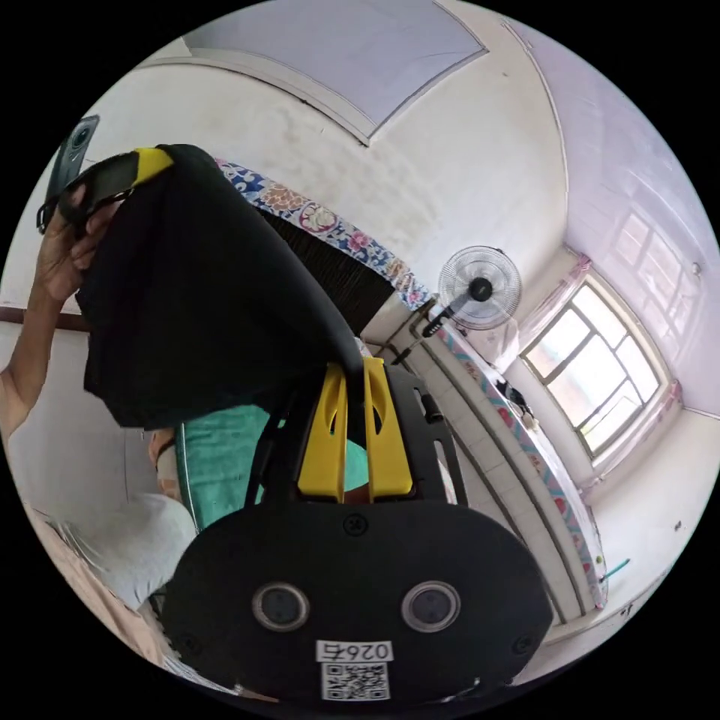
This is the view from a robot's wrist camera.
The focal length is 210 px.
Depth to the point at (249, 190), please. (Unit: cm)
about 52.0 cm

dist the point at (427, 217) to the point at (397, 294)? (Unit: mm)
about 529 mm

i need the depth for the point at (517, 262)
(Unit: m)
about 1.794 m

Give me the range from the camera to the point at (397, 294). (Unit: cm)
about 134.5 cm

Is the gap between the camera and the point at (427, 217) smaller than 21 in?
no

